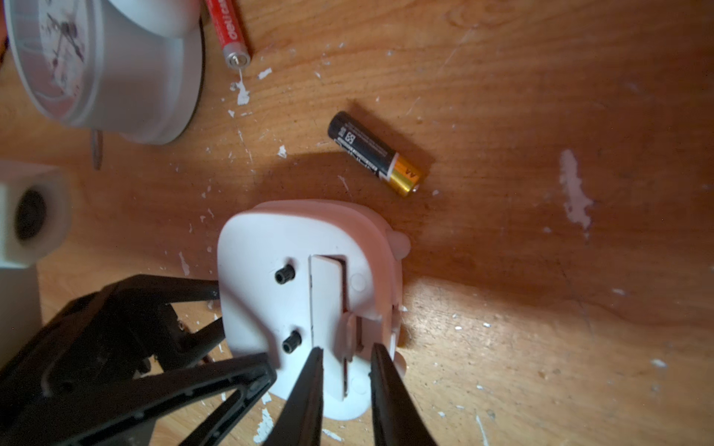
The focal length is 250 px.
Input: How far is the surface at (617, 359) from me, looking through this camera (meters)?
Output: about 0.097 meters
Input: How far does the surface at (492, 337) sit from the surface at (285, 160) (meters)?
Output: about 0.137 meters
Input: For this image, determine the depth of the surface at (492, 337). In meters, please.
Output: about 0.115 meters
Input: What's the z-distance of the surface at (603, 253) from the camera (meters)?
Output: about 0.094 meters
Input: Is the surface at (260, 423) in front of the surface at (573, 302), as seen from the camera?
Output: nope
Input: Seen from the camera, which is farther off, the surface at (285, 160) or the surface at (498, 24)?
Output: the surface at (285, 160)
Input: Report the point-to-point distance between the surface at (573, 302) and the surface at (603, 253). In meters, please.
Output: about 0.021 meters
